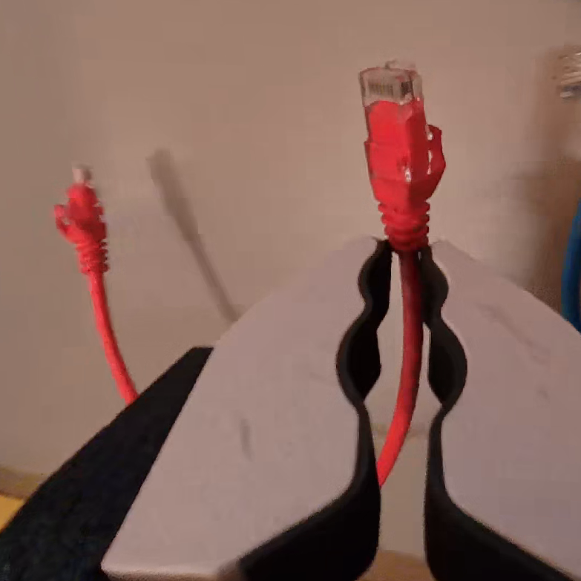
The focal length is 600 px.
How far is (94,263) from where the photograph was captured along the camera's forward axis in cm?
25.8

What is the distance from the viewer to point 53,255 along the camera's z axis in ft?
1.04

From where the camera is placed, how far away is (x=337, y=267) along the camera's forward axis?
11.5 cm

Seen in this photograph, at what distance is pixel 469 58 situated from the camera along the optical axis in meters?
0.20

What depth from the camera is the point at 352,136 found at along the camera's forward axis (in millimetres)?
228

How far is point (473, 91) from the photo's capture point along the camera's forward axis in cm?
20.3

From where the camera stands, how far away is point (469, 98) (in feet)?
0.67

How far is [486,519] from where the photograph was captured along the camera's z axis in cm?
6.5
